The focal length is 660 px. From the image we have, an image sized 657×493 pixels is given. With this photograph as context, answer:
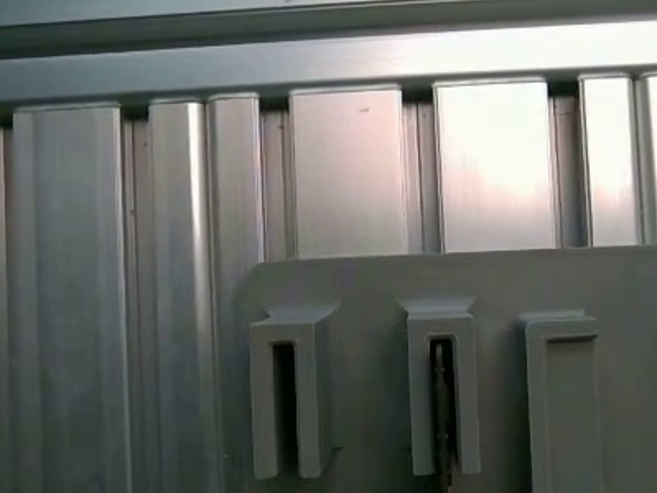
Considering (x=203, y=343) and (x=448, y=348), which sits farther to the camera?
(x=203, y=343)

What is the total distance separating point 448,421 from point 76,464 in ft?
0.346

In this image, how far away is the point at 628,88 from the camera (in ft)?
0.567

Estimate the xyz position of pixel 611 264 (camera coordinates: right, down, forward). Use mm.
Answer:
(74, 5, 165)

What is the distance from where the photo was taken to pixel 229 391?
18.1cm

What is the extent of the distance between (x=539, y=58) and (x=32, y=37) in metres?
0.142

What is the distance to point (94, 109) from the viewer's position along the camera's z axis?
0.614 feet

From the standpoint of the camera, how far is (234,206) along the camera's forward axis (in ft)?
0.599

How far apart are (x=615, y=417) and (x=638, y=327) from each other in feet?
0.080

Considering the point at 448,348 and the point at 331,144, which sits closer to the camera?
the point at 448,348

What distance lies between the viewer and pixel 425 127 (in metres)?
0.180

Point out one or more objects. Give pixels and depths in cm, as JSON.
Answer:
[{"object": "slotted holder block", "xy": [465, 401], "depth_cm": 14.8}]

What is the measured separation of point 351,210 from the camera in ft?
0.588

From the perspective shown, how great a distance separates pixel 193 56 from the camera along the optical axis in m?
0.184

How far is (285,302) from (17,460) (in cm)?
8.9

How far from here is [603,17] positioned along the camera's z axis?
0.572 feet

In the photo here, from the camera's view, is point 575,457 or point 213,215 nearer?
point 575,457

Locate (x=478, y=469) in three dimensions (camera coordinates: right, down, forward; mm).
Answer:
(34, 50, 146)
